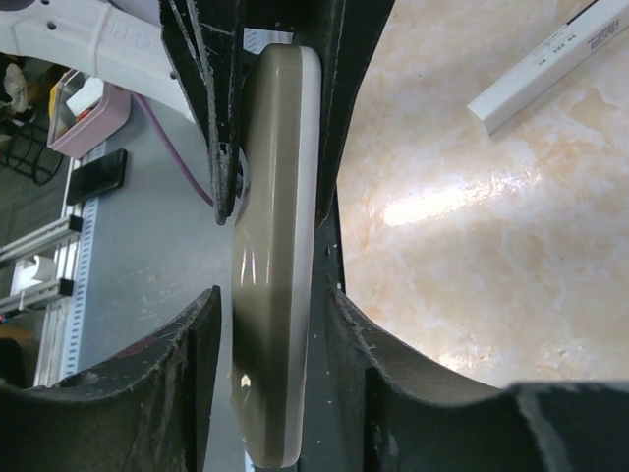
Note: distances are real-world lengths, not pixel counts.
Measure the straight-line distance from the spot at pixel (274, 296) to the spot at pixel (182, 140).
60.4 cm
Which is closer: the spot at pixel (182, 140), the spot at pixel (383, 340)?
the spot at pixel (383, 340)
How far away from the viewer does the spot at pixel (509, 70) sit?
39.2 cm
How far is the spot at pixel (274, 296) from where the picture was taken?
12.0 cm
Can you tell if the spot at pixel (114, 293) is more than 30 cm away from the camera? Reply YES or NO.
YES
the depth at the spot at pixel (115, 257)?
66.7 cm
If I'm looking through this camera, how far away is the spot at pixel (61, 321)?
70.2 cm
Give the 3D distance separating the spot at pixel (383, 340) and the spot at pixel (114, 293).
63.8 cm
